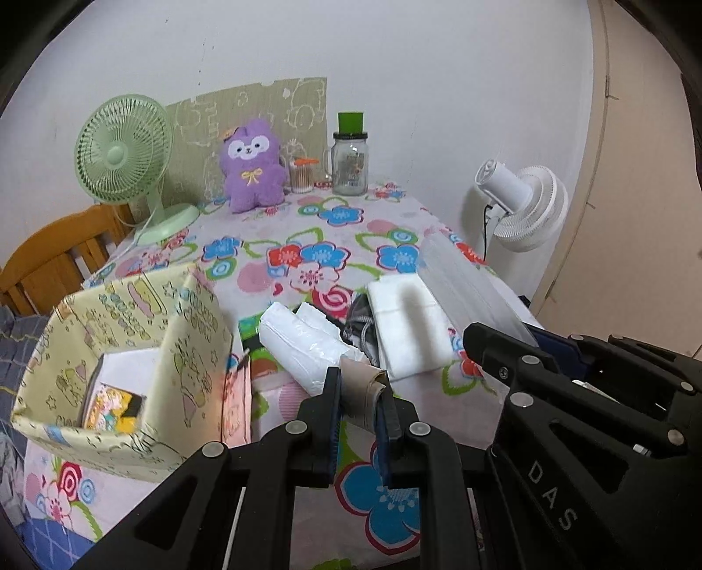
What depth would a depth sensor at the camera report for the white bag roll located at [303, 347]? Give it in cm.
Answer:
About 13.1 centimetres.
Range to the yellow cartoon box located at [132, 333]? Give it in cm.
Answer:
About 20.7 centimetres.
What is the depth value of the spot at [546, 386]? Give it in cm.
Answer:
About 6.4 centimetres.
Quick one: depth of the spot at [242, 415]? Give it in cm.
Answer:
About 17.0 centimetres.
Where along the depth axis is the spot at [201, 129], counting from the camera? Give it in cm.
Answer:
About 45.9 centimetres.
farther from camera: the spot at [376, 196] than the spot at [441, 396]? (yes/no)
Answer:
Yes.
Pick the nearer of the spot at [197, 136] and the spot at [463, 397].
Answer:
The spot at [463, 397].
